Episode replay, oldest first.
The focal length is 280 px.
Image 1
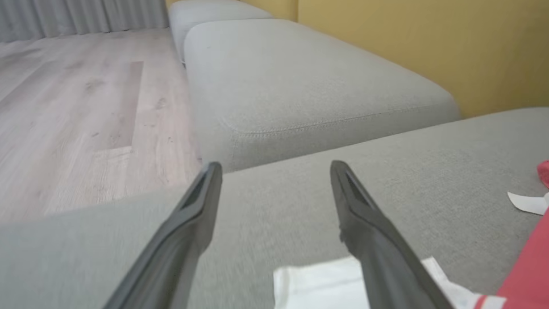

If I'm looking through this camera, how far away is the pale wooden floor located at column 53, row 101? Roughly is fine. approximately 140 centimeters
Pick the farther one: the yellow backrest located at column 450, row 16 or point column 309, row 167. the yellow backrest located at column 450, row 16
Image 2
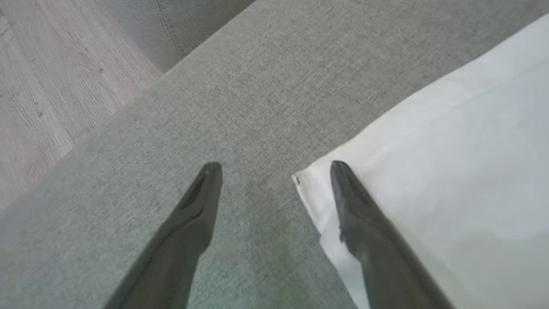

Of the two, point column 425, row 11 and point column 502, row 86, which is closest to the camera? point column 502, row 86
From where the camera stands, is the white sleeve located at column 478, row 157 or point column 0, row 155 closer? the white sleeve located at column 478, row 157
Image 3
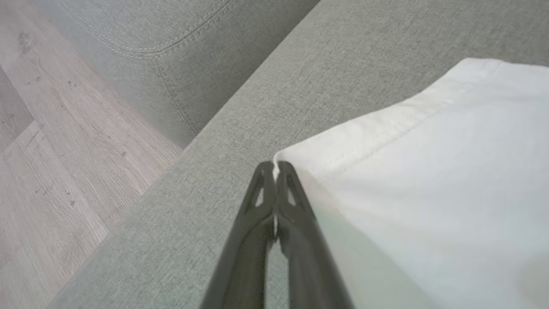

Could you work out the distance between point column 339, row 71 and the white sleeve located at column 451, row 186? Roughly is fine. approximately 9 centimeters
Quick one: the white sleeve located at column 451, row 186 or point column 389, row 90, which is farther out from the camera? point column 389, row 90
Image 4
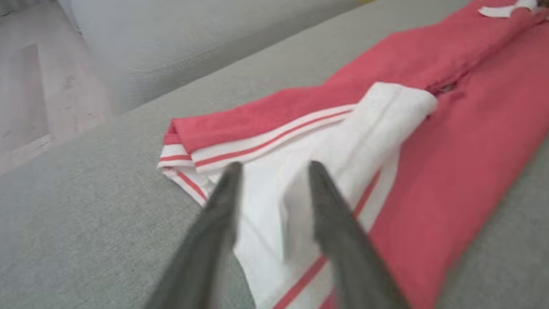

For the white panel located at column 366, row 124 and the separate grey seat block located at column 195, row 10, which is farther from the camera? the separate grey seat block
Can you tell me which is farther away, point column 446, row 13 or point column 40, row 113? point column 40, row 113
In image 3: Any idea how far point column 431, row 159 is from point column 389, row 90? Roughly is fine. approximately 5 centimeters
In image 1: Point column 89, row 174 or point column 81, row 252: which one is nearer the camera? point column 81, row 252
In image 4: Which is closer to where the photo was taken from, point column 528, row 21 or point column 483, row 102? point column 483, row 102
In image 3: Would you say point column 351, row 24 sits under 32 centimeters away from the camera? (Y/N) Y
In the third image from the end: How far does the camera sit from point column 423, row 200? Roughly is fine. approximately 10 centimeters
